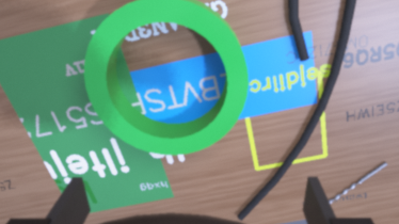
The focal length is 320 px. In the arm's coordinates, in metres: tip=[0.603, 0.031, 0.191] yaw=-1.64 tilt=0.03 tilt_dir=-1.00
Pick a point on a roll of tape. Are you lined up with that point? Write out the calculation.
Roll of tape: at (132, 118)
Where the gripper would land: (201, 99)
Gap right in the image ≈ -0.048 m
Gap up in the image ≈ -0.007 m
Image right, in the arm's axes = (cos(yaw), sin(yaw)) = (cos(-1.64), sin(-1.64)) = (-0.069, -0.998)
Image up, in the arm's axes = (-sin(yaw), cos(yaw)) = (0.998, -0.069)
Move = gap right × image right + gap up × image up = -0.048 × (-0.069, -0.998) + (-0.007) × (0.998, -0.069) = (-0.004, 0.048) m
Target = tip + move = (0.603, 0.031) + (-0.004, 0.048) = (0.599, 0.079) m
Length of the move = √((-0.004)² + 0.048²) = 0.048 m
Lined up (within 0.02 m)? 0.048 ≥ 0.02, so no
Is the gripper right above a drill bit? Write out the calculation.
Drill bit: at (361, 180)
Where the gripper would land: (201, 99)
Gap right in the image ≈ 0.130 m
Gap up in the image ≈ -0.072 m
Image right, in the arm's axes = (cos(yaw), sin(yaw)) = (cos(-1.64), sin(-1.64)) = (-0.069, -0.998)
Image up, in the arm's axes = (-sin(yaw), cos(yaw)) = (0.998, -0.069)
Move = gap right × image right + gap up × image up = 0.130 × (-0.069, -0.998) + (-0.072) × (0.998, -0.069) = (-0.081, -0.125) m
Target = tip + move = (0.603, 0.031) + (-0.081, -0.125) = (0.522, -0.094) m
Length of the move = √((-0.081)² + (-0.125)²) = 0.149 m
Lined up (within 0.02 m)? 0.149 ≥ 0.02, so no
